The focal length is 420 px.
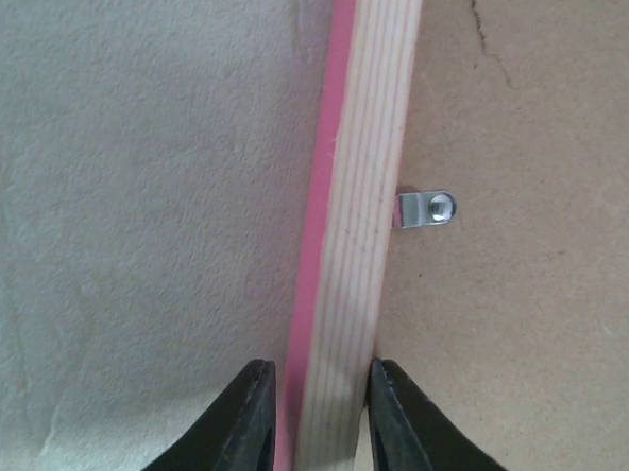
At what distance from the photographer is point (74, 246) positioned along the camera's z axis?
0.090 meters

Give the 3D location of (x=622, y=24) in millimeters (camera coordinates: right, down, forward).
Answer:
(89, -61, 119)

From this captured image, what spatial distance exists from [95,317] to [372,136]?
72 mm

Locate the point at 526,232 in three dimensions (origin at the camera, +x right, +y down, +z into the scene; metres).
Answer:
(0.056, -0.001, 0.109)

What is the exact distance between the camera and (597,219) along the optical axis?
0.113 m

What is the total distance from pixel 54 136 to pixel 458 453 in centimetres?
9.5

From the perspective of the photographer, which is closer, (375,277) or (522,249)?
(375,277)

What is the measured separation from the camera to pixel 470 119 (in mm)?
108

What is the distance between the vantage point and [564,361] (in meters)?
0.111

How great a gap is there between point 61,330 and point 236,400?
1.85 inches

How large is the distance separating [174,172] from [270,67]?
0.033 metres

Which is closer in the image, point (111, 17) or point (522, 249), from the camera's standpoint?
point (111, 17)

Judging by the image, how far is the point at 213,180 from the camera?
0.313 ft

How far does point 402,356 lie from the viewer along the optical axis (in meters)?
0.101

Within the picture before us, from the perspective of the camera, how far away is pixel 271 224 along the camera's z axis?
99 millimetres

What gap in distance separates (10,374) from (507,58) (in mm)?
143

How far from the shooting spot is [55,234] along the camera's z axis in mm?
89

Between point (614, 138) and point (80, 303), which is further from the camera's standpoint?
point (614, 138)

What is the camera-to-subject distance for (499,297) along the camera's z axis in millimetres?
106

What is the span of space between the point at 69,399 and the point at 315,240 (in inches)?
2.58

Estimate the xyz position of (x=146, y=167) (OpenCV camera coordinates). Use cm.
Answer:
(-3.7, -1.5, 9.2)
